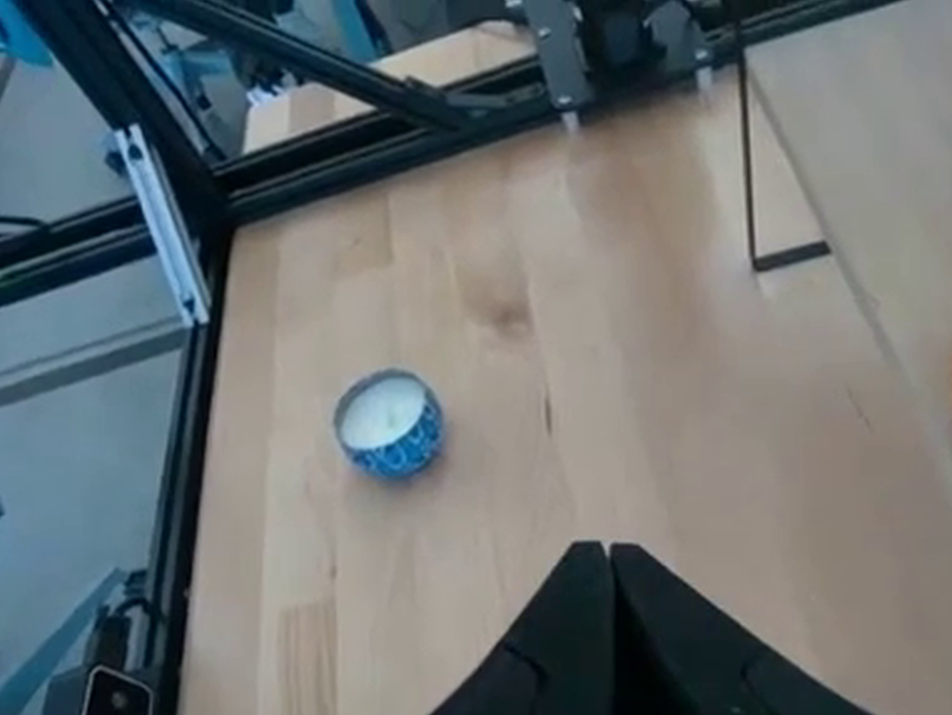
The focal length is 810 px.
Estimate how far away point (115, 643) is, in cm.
43.5
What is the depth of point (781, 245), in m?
0.508
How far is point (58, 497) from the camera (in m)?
1.748
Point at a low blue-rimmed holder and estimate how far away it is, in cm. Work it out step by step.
Location: (387, 409)
Endpoints: (344, 448), (438, 401)
Apparent size = sqrt((438 - 344)**2 + (448 - 401)**2) = 105 px
Actual size ~ 6.0 cm
Depth = focal length * actual size / apparent size = 810 * 6.0 / 105 = 46.3 cm
